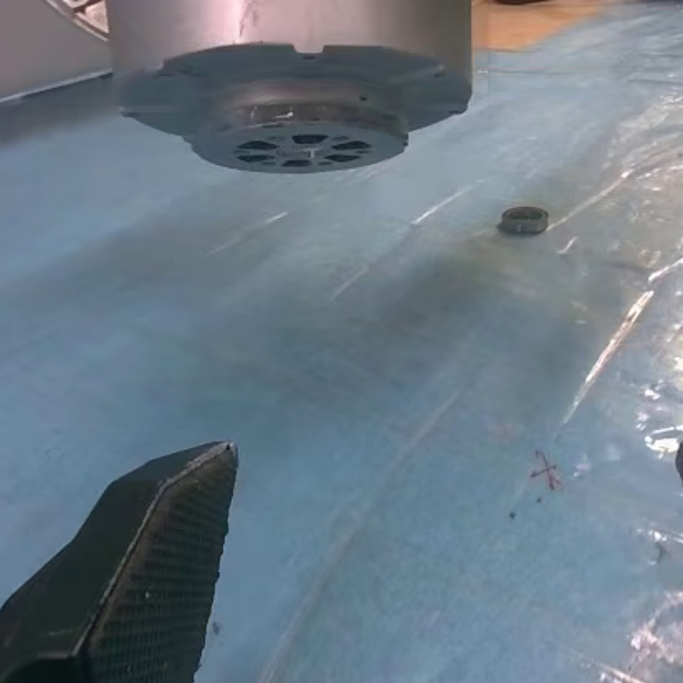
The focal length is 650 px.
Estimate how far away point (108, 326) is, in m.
0.238
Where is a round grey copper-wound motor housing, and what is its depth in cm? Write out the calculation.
Location: (273, 86)
Edge pixels: (118, 86), (470, 86)
Size in the image = 470 − 118 = 352 px
Actual size ≈ 8.2 cm
Distance = focal length × actual size ÷ size in the image = 650 × 8.2 ÷ 352 = 15.1 cm
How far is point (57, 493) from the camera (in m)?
0.172
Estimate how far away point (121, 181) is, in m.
0.364
